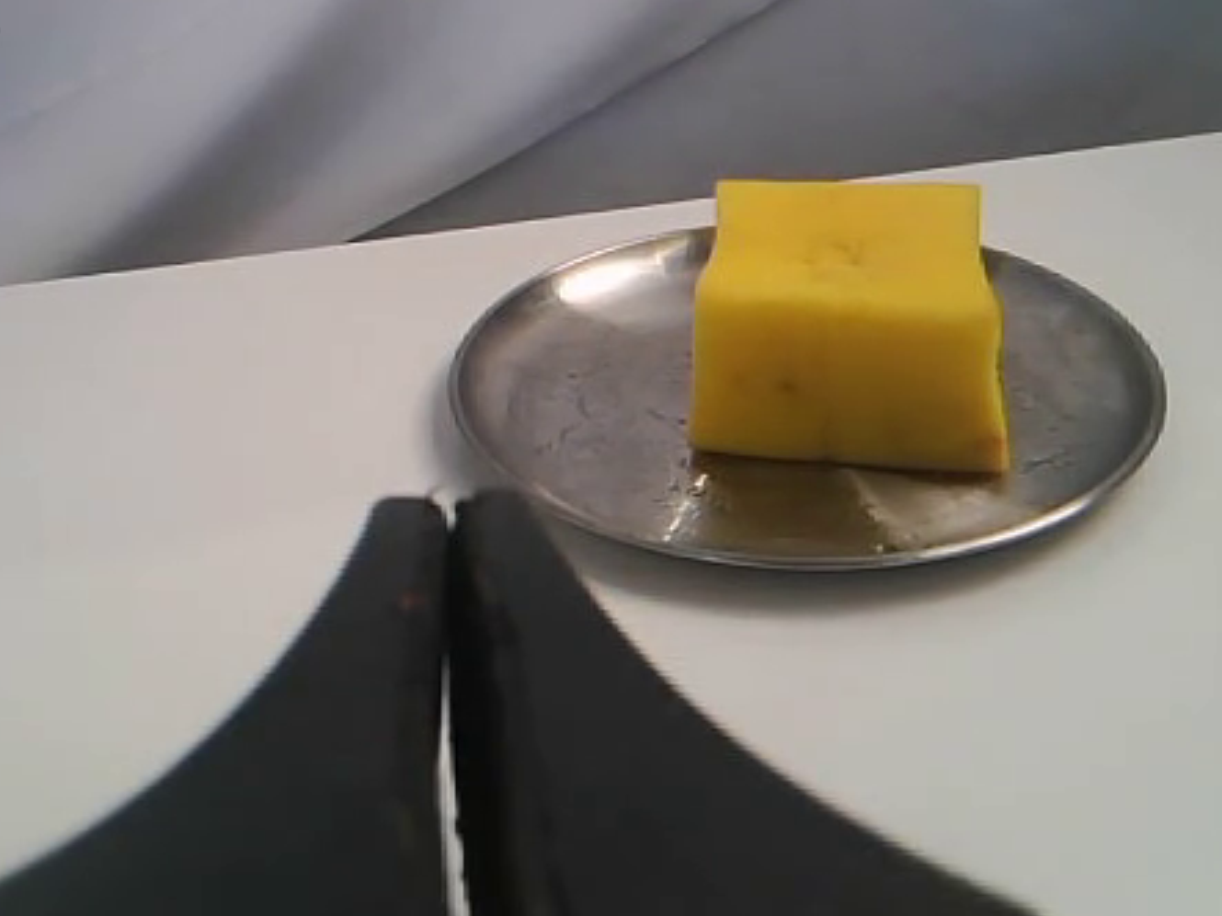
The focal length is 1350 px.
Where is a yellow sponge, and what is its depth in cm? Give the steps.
Location: (848, 329)
Endpoints: (695, 321), (999, 329)
Apparent size = sqrt((999 - 695)^2 + (329 - 321)^2) = 304 px
Actual size: about 7.6 cm
Distance = focal length * actual size / apparent size = 1350 * 7.6 / 304 = 33.8 cm
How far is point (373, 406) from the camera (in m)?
0.451
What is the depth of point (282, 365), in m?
0.487
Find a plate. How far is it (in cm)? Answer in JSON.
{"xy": [566, 384], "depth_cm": 43.5}
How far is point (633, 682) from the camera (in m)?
0.084
